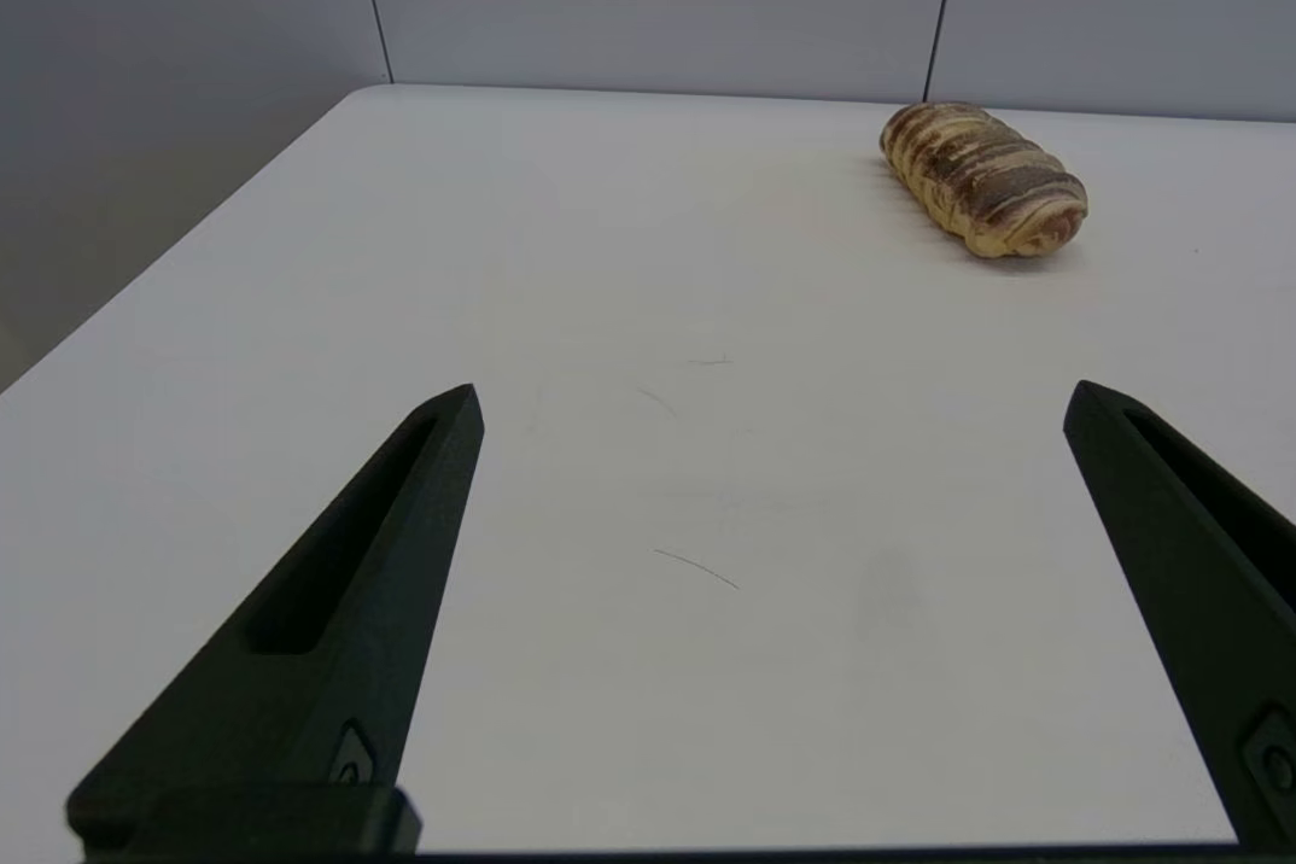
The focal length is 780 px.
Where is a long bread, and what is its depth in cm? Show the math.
Pixel: (984, 180)
Edges: (940, 229), (1017, 132)
Size in pixels = √((1017 - 940)² + (229 - 132)²) = 124 px
Real size ≈ 6.6 cm
Depth = focal length · real size / size in pixels = 780 · 6.6 / 124 = 41.5 cm
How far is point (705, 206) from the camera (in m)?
0.44
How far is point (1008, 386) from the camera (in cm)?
32.7
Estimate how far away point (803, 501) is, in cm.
27.3
